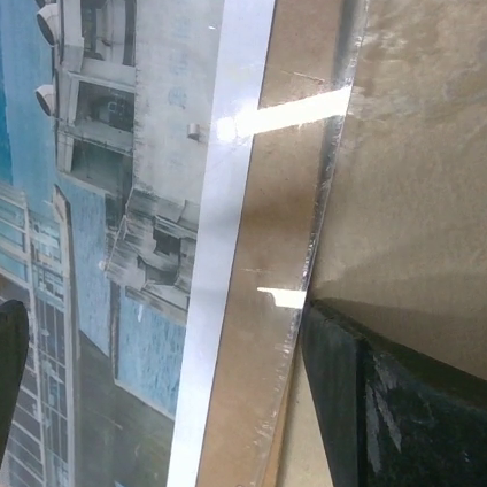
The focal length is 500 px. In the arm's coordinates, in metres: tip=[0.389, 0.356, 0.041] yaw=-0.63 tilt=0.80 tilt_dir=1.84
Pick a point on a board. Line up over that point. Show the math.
Board: at (265, 262)
Where the gripper would land: (212, 280)
Gap right in the image ≈ 0.019 m
Gap up in the image ≈ 0.011 m
Image right, in the arm's axes = (cos(yaw), sin(yaw)) = (cos(-0.63), sin(-0.63)) = (0.808, -0.589)
Image up, in the arm's axes = (-sin(yaw), cos(yaw)) = (0.589, 0.808)
Move = gap right × image right + gap up × image up = 0.019 × (0.808, -0.589) + 0.011 × (0.589, 0.808) = (0.022, -0.002) m
Target = tip + move = (0.389, 0.356) + (0.022, -0.002) = (0.411, 0.354) m
Length of the move = √(0.022² + (-0.002)²) = 0.022 m
Lined up to begin with (within 0.02 m)? 0.022 ≥ 0.02, so no
